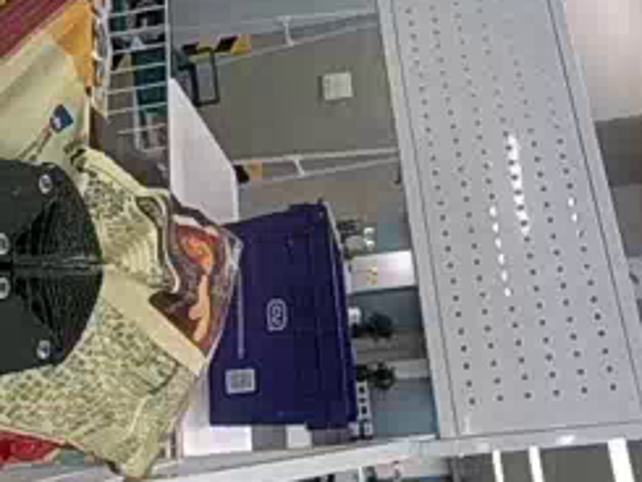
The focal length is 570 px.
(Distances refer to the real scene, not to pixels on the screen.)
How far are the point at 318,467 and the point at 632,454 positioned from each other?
373.2 cm

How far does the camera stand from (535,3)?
62.6 cm

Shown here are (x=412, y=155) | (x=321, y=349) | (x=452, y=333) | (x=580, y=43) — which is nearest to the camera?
(x=452, y=333)

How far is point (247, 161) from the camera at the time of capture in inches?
96.83

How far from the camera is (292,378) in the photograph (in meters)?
1.301

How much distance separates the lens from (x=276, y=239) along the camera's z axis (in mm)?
1411

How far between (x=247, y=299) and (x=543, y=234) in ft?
3.037

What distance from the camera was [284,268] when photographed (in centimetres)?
138.4

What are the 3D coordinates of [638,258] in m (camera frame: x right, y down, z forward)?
(1.692, 0.095, 3.121)

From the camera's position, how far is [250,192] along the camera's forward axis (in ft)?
8.851

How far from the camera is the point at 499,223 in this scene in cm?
56.6

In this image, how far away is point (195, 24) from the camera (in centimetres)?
237.7

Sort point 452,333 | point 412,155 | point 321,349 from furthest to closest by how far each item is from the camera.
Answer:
point 321,349, point 412,155, point 452,333

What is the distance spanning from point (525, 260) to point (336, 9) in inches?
78.31

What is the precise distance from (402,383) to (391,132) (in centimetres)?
1046.3

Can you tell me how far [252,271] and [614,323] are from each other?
38.36 inches

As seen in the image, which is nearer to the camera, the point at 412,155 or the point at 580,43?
the point at 412,155

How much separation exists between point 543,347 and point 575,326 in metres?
0.036

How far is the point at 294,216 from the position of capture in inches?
55.69

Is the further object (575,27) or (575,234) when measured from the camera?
(575,27)

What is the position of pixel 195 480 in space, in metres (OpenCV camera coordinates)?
(-0.068, 0.130, 0.300)

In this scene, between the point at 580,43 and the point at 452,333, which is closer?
the point at 452,333

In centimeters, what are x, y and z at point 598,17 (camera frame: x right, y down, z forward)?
(114.6, -92.6, 243.9)
